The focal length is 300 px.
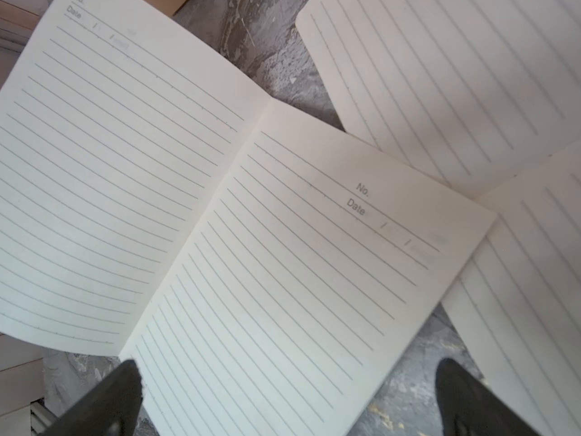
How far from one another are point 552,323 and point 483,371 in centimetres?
3.2

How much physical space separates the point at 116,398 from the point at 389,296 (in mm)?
117

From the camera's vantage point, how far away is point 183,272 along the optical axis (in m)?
0.23

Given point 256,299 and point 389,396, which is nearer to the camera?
point 389,396

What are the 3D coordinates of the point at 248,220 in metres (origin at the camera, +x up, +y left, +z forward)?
(-0.001, 0.029, 0.206)

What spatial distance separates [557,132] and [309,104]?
0.12 m

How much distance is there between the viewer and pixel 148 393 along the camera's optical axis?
0.24 metres

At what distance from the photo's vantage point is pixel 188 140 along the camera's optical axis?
0.20 meters

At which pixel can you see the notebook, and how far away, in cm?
(202, 195), 21.9 cm

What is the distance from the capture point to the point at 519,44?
0.12m

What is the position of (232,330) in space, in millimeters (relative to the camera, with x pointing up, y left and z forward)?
(-69, 39, 206)

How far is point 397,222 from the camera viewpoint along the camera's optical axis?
148 millimetres

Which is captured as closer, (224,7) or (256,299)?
(256,299)

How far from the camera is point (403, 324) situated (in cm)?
14.7

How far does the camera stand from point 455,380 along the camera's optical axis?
0.09 m

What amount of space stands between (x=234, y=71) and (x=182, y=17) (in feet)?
0.41

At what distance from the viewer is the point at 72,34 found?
0.17 m

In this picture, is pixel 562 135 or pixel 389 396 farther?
pixel 389 396
